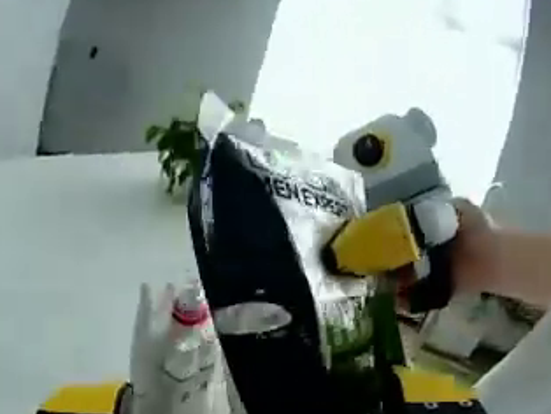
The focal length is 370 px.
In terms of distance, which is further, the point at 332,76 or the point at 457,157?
the point at 332,76

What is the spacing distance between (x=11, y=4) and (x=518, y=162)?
146.58 inches

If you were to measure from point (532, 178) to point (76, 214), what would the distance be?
2474 millimetres

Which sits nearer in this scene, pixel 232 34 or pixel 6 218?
pixel 6 218

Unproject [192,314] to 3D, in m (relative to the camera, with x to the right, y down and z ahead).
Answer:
(-0.084, 0.110, 0.360)

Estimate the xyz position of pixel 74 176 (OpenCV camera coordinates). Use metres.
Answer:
(-0.652, -0.100, 1.078)

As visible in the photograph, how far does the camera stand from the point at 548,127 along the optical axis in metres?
1.888

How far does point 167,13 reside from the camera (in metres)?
2.734

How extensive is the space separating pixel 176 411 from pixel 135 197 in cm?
82.2

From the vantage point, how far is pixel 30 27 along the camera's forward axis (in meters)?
2.163

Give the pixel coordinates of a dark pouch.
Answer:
(286, 364)

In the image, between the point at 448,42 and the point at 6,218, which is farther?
the point at 448,42

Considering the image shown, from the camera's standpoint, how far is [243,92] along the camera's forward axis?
2630 millimetres

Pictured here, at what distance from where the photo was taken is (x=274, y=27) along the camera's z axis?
2.499m

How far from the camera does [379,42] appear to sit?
2279 millimetres

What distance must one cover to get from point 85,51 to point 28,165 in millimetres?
2656

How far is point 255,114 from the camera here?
2.702 m

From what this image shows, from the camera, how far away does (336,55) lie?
2.409m
